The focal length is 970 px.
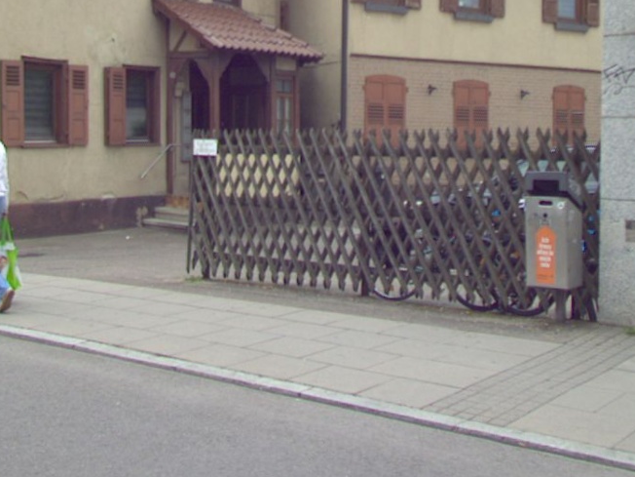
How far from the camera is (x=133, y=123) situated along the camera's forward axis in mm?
17217

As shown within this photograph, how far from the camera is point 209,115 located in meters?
19.0

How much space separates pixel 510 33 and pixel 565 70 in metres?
1.85

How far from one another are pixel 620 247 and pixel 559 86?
15882 millimetres

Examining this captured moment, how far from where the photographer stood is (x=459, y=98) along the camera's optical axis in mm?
21007

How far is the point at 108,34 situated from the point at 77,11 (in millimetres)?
750

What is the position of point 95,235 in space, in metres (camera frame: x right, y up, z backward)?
(-3.70, 0.05, -16.11)

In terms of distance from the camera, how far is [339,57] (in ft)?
64.3

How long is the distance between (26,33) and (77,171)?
7.83 ft

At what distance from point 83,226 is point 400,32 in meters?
7.98

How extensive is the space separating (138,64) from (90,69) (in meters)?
1.21

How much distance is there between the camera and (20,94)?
1466 cm

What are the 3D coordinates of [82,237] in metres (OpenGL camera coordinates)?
(-3.84, 0.01, -15.73)

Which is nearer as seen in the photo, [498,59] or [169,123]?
[169,123]

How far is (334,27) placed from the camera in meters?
19.7

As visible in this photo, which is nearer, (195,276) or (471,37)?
(195,276)

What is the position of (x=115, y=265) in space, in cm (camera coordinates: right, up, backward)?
(-249, -32, -1190)

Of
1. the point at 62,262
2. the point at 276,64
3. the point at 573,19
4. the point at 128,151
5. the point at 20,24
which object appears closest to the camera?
the point at 62,262

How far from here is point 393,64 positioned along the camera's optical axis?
20006 mm

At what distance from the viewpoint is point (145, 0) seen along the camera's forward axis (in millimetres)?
16857

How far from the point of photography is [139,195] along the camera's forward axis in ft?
56.1

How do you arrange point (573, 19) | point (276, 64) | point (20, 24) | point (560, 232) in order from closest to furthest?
1. point (560, 232)
2. point (20, 24)
3. point (276, 64)
4. point (573, 19)

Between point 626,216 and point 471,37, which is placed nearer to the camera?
point 626,216
